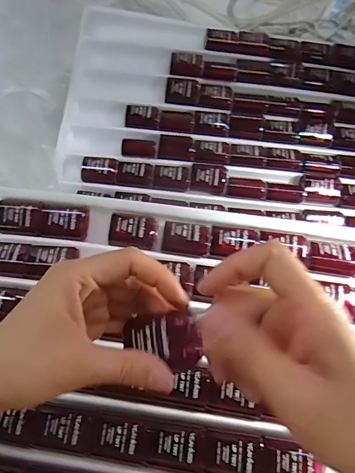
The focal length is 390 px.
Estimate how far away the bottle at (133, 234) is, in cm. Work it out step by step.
Edge pixels: (108, 232), (158, 232)
True span ≈ 4.4 cm
Span in pixels = 158 − 108 = 50 px
Distance = focal length × true span ÷ span in pixels = 390 × 4.4 ÷ 50 = 34.3 cm
